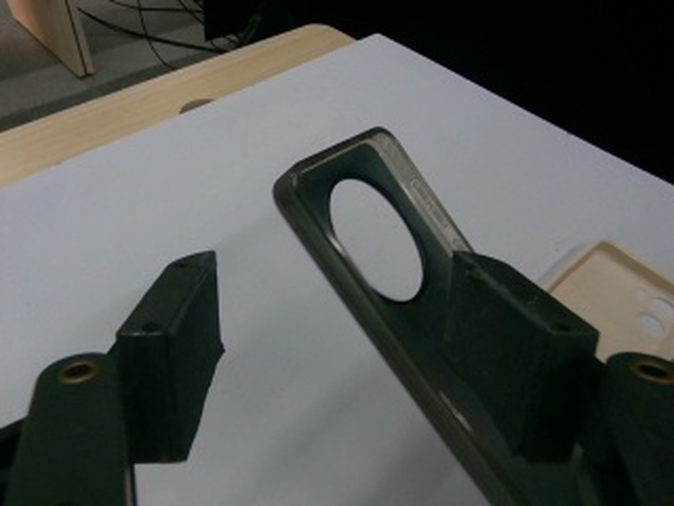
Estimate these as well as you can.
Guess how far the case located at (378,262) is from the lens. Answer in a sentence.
The case located at (378,262) is at a depth of 32.9 cm.
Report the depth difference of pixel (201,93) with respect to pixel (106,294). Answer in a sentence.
Along the optical axis, pixel (201,93) is offset behind pixel (106,294) by 18.7 cm.
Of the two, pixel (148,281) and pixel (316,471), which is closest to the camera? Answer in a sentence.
In this photo, of pixel (148,281) and pixel (316,471), the one closer to the camera is pixel (316,471).
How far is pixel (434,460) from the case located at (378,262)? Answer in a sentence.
Between pixel (434,460) and the case located at (378,262), the distance is 13.4 cm.
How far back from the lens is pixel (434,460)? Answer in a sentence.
The picture puts pixel (434,460) at a depth of 24.8 cm.
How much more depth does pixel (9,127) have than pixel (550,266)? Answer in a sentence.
With pixel (550,266) set to zero depth, pixel (9,127) sits at 96.5 cm.
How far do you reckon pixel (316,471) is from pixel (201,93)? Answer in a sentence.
A string stretched from pixel (316,471) to pixel (201,93) would measure 38.4 cm.
